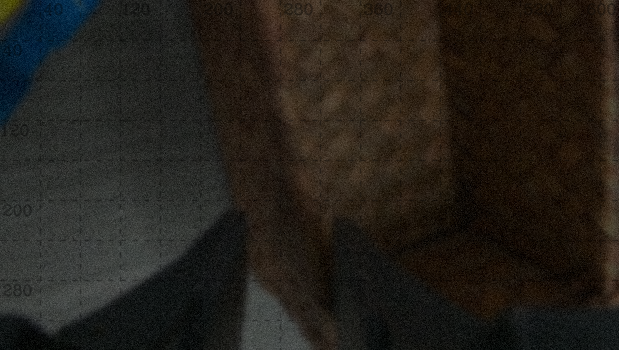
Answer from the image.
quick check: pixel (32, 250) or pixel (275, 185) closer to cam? pixel (275, 185)
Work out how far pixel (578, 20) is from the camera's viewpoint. 0.160 m
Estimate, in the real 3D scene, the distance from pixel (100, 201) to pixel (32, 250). 0.027 m
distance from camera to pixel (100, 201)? 0.190 m
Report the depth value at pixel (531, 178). 0.197 m
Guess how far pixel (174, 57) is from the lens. 0.189 m
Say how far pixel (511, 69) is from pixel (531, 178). 0.038 m
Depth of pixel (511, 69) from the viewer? 0.191 m
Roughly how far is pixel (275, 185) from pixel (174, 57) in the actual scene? 0.067 m
